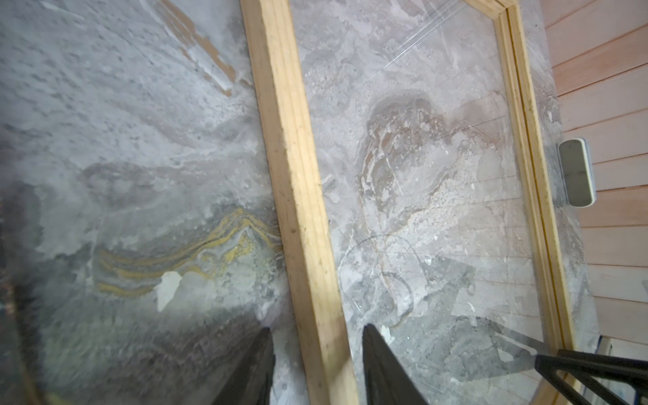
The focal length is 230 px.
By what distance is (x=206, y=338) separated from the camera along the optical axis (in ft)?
0.286

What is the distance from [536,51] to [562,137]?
0.150 m

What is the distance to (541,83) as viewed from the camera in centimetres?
36.4

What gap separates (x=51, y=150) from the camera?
7.0cm

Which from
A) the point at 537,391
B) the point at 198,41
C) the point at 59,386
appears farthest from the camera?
the point at 537,391

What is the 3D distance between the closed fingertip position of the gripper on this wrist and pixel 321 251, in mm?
34

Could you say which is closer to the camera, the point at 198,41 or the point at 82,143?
the point at 82,143

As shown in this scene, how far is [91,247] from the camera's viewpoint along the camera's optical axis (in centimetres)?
7.3

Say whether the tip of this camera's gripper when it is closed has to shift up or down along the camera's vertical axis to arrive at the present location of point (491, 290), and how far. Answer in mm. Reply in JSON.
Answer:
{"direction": "down", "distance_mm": 20}

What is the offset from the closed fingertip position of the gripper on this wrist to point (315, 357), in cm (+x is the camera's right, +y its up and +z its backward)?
(0.0, -0.9, -0.4)

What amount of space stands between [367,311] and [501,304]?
17.6cm

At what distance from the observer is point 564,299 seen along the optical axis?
0.920ft

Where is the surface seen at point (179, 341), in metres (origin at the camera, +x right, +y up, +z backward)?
(-0.051, -0.045, -0.083)

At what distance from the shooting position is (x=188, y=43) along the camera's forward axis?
93 millimetres

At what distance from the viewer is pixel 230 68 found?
0.102m

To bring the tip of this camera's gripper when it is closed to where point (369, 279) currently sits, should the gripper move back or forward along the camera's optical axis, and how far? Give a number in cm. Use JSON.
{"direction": "forward", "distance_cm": 3.9}

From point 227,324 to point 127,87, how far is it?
91 mm

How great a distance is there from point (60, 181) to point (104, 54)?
4.3cm

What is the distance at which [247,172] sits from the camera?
0.331 ft

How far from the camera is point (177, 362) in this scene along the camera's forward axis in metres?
0.082

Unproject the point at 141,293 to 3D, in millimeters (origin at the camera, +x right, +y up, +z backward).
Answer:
(-61, -27, -78)

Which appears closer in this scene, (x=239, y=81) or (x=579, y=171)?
(x=239, y=81)

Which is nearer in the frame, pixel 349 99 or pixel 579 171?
pixel 349 99

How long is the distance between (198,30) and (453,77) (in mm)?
212

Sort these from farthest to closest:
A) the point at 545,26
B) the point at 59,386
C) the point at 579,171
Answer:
the point at 545,26 > the point at 579,171 > the point at 59,386

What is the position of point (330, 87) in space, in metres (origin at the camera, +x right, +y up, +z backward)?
(0.007, 0.065, -0.131)

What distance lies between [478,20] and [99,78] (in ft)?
1.115
